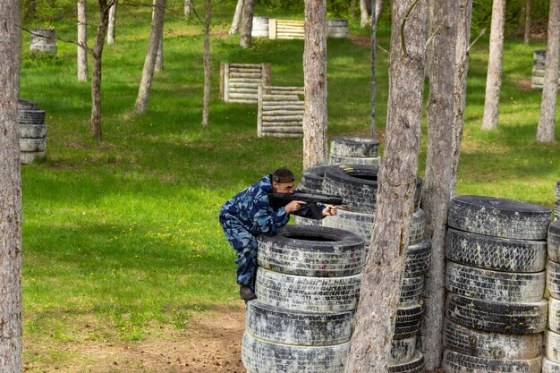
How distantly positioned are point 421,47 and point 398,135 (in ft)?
2.45

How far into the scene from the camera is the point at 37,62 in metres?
63.3

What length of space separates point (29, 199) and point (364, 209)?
46.8 feet

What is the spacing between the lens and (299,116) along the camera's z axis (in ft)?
151

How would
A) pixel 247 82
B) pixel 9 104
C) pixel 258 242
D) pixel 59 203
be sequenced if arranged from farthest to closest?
pixel 247 82 → pixel 59 203 → pixel 258 242 → pixel 9 104

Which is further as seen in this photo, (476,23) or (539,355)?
(476,23)

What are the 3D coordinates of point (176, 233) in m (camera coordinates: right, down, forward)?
(-1.69, 0.78, 28.28)

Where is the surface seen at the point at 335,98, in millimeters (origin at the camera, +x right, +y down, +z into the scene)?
(1813, -2843, 56110)

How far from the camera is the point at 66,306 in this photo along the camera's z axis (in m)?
21.2

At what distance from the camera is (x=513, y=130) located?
48.8 metres

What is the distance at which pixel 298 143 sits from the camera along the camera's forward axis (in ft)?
146

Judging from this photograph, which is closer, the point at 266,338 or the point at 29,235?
the point at 266,338

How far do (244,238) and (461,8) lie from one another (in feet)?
49.2

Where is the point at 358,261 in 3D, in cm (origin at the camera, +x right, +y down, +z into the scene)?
(73, 70, 1606)

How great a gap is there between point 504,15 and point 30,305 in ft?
96.9

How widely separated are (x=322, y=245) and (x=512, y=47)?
5890cm

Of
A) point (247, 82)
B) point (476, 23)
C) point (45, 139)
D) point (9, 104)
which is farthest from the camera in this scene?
point (476, 23)

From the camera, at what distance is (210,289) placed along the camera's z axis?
912 inches

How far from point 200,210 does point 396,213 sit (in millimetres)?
17178

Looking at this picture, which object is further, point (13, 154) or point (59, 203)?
point (59, 203)

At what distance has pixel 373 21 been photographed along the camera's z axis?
38.9m

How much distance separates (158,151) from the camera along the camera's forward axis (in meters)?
40.4

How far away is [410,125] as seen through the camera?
47.0 feet
